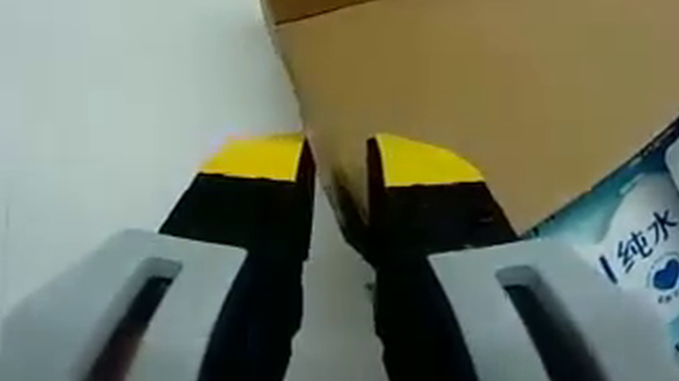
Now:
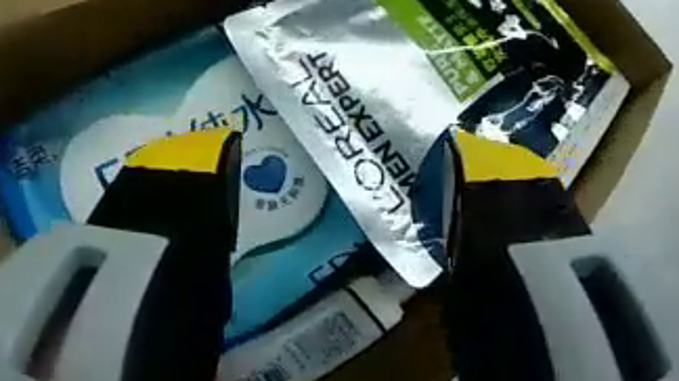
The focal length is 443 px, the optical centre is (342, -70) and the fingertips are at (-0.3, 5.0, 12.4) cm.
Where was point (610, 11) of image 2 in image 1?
out of view
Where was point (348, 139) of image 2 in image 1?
out of view
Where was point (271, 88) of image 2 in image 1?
out of view
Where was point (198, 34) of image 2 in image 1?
[627, 167]
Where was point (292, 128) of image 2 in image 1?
out of view
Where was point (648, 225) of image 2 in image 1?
out of view
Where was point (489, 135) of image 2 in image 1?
out of view
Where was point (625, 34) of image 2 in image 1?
out of view
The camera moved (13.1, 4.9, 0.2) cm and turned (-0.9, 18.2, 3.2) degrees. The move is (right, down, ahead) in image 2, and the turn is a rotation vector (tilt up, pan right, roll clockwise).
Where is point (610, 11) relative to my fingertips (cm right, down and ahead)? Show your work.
Same point in image 1: out of view, so can't triangulate
Depth ~ 19.9 cm
Right of the camera ~ 14.1 cm
Down from the camera ~ 4.3 cm
Offset = (right, down, depth) - fingertips = (14.1, 4.3, 19.9) - (-0.3, 5.0, 12.4) = (14.4, -0.7, 7.5) cm
Between the fingers? no
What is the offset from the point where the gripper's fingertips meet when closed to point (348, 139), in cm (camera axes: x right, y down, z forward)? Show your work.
Same point in image 1: out of view, so can't triangulate
Depth ~ 13.9 cm
Right of the camera ~ 0.2 cm
Down from the camera ~ 7.1 cm
Offset = (right, down, depth) - fingertips = (0.2, 7.1, 13.9) - (-0.3, 5.0, 12.4) = (0.5, 2.1, 1.5) cm
Between the fingers? no
